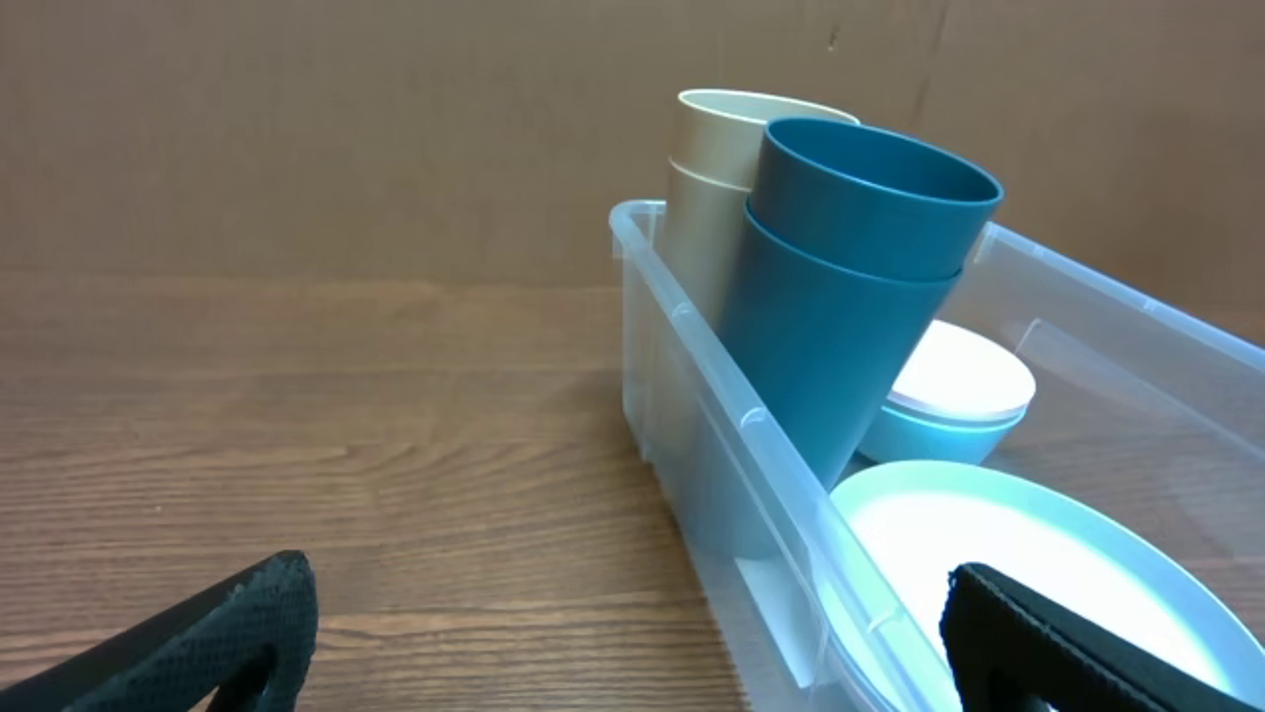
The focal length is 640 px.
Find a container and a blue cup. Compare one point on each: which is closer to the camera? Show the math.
Container: at (1139, 434), depth ≈ 35.1 cm
Blue cup: at (872, 198), depth ≈ 21.0 cm
Depths: 21.0 < 35.1
Closer: blue cup
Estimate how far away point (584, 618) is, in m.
0.29
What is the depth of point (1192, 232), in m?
0.71
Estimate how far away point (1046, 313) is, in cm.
40.6
